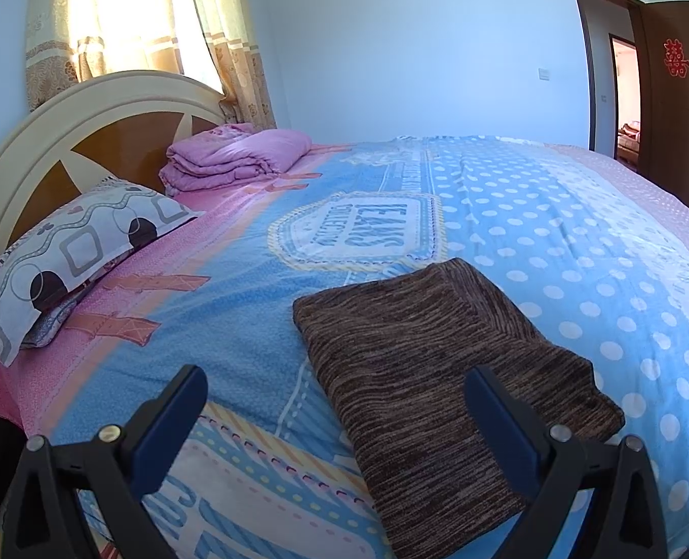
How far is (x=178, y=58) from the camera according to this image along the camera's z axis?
3.149 feet

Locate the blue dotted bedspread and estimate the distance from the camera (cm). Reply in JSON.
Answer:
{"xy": [569, 248], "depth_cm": 40.7}

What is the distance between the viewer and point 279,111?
2.013 metres

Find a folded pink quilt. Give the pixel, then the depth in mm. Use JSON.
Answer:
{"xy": [235, 156], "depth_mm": 944}

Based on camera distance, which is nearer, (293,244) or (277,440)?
(277,440)

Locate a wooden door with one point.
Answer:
(676,101)

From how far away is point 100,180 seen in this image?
72.4 cm

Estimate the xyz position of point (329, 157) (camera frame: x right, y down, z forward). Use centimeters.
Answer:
(-5.8, -47.9, 115.2)

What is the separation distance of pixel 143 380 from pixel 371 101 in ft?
7.635

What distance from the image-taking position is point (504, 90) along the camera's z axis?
1.753 m

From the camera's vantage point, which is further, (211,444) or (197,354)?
(197,354)

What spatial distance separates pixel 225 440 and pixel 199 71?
1503mm

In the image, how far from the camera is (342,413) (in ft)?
0.665

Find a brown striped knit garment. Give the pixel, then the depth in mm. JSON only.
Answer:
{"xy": [443, 379], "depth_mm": 221}

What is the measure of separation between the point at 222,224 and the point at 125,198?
24.8cm

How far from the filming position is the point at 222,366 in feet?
0.932

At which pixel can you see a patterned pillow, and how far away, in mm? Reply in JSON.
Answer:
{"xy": [72, 248], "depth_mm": 401}

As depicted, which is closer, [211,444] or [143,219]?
[211,444]

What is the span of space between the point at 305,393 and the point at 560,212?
59.0cm

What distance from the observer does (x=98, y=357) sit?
299mm

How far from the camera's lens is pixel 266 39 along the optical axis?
1.732 m

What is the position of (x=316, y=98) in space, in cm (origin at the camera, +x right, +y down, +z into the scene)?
(-20.7, -140.5, 211.2)

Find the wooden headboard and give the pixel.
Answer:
(63, 156)
